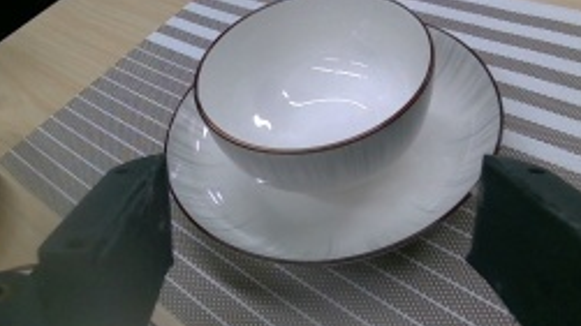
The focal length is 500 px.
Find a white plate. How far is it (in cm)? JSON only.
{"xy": [281, 225], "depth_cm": 26.3}
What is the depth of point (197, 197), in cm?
26.7
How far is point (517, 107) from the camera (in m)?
0.285
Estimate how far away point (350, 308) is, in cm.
23.2
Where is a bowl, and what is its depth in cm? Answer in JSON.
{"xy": [315, 72], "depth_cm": 26.6}
